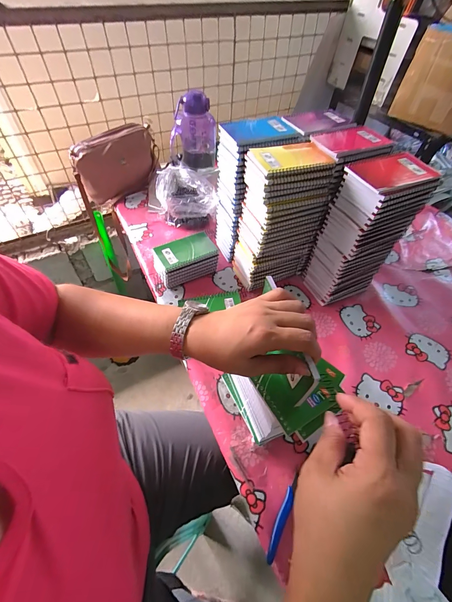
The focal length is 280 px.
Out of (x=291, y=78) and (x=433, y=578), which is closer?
(x=433, y=578)

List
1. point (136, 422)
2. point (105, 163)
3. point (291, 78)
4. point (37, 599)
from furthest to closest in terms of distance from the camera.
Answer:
point (291, 78)
point (105, 163)
point (136, 422)
point (37, 599)

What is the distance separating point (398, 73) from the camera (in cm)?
89.9

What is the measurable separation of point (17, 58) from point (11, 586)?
96.7cm

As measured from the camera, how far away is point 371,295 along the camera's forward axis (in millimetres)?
652

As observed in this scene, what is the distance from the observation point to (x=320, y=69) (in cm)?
102.8

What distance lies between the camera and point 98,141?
78.1 centimetres

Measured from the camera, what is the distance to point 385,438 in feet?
0.63

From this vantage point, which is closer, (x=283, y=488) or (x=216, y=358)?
(x=216, y=358)

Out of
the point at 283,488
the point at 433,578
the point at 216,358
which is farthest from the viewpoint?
the point at 283,488

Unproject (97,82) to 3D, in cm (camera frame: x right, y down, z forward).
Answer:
(-35.3, -59.9, 75.7)

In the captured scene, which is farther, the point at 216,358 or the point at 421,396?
the point at 421,396

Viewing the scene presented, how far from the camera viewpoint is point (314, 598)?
168mm

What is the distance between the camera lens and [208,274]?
0.68m

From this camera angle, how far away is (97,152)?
30.70 inches

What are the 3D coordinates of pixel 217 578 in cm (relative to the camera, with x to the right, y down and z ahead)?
(-2.6, 87.6, 87.2)

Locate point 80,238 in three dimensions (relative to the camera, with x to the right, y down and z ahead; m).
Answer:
(-0.546, -0.236, 1.042)

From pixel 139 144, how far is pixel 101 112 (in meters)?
0.14

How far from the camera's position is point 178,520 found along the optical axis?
17.54 inches

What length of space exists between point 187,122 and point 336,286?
2.129ft

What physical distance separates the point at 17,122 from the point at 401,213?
954mm

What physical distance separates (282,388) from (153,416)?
0.29m

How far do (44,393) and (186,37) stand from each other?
1001mm
